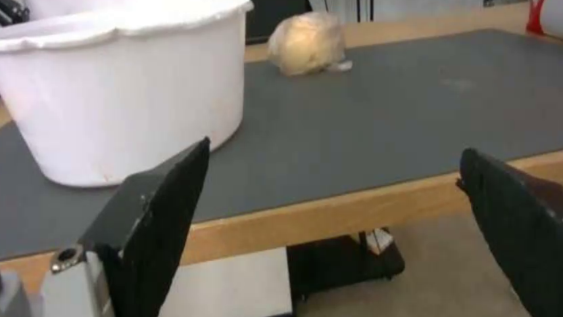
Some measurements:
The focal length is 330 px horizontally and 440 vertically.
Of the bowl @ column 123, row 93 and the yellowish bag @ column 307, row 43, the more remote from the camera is the yellowish bag.
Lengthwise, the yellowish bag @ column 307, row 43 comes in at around 118 mm.
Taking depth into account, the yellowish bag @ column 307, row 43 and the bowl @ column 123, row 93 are 276 mm apart.
